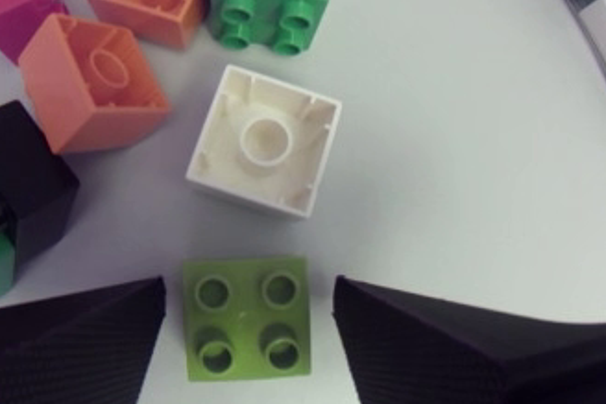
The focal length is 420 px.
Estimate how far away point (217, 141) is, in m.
0.11
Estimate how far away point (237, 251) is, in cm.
12.1
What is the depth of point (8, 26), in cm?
10.2
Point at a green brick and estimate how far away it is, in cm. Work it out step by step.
Position in the image: (244, 292)
Edges: (186, 321), (310, 316)
Size in the image = sqrt((310 - 186)^2 + (321 - 316)^2) = 124 px
True size ≈ 3.1 cm
Depth = focal length * true size / size in the image = 420 * 3.1 / 124 = 10.5 cm
